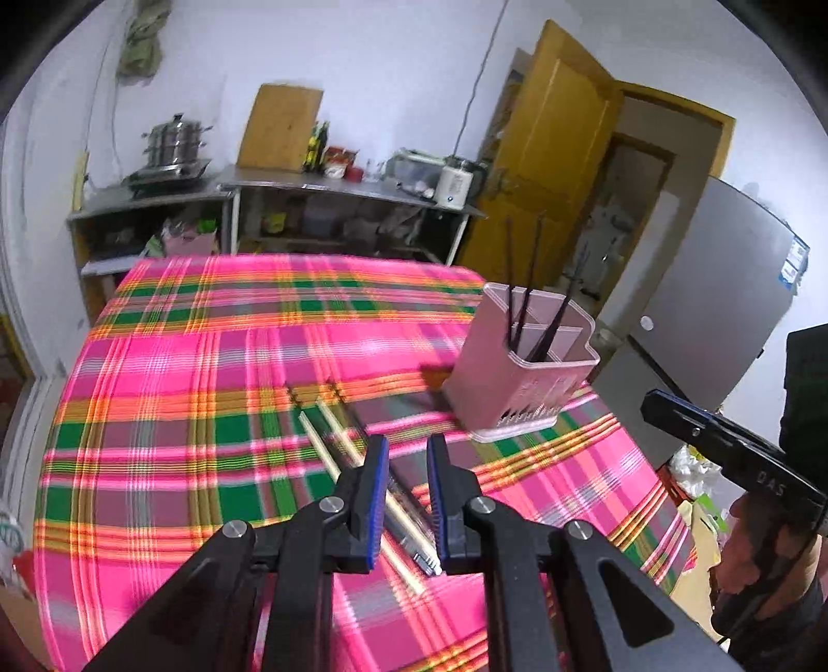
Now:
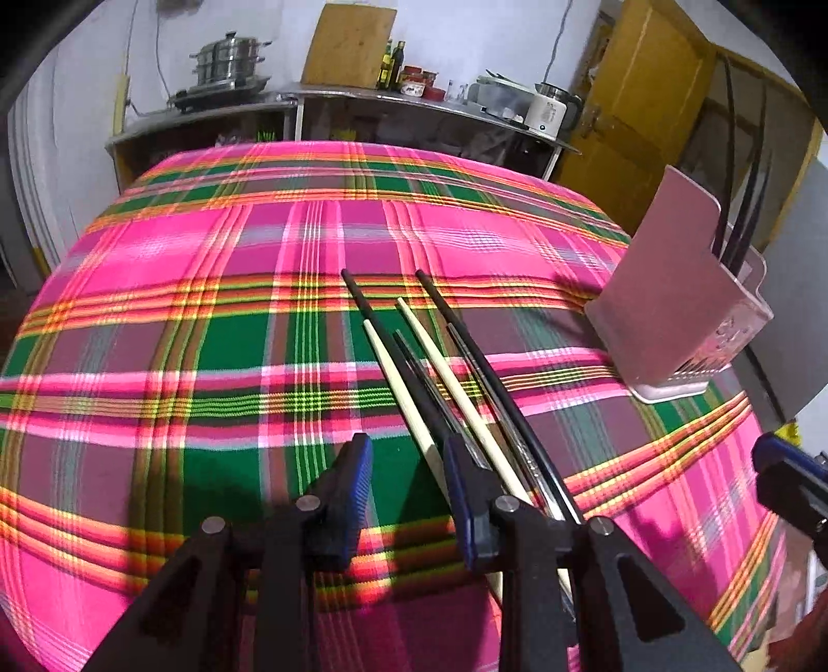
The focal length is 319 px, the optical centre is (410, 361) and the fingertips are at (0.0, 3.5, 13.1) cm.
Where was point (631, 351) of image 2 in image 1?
[468, 411]
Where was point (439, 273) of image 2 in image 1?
[340, 378]
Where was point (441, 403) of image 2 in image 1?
[342, 454]
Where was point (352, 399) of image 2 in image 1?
[298, 455]
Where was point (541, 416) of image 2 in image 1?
[399, 458]
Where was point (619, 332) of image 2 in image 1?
[461, 399]
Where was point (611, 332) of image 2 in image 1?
[457, 399]
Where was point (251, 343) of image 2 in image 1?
[241, 429]
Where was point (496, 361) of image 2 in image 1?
[373, 428]
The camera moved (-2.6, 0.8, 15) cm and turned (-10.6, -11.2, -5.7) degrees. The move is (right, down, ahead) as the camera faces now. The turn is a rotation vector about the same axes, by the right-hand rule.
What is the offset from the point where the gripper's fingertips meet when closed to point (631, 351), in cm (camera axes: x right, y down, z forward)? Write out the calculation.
Match in image 1: (468, 411)
Lens distortion: too large to triangulate
Depth by eye ≈ 18.7 cm
Right of the camera ≈ 15.7 cm
Down from the camera ≈ -0.7 cm
Offset = (right, down, depth) − fingertips = (15.7, -0.7, 18.7) − (0.0, 3.5, 13.1) = (15.7, -4.2, 5.6) cm
Would closing now pinch that exact spot? no
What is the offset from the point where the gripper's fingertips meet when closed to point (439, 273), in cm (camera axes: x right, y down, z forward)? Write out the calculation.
Match in image 1: (340, 378)
Lens distortion: too large to triangulate
Depth by eye ≈ 20.7 cm
Right of the camera ≈ 1.9 cm
Down from the camera ≈ -5.9 cm
Offset = (right, down, depth) − fingertips = (1.9, -5.9, 20.7) − (0.0, 3.5, 13.1) = (1.9, -9.4, 7.6) cm
Would closing now pinch that exact spot? no
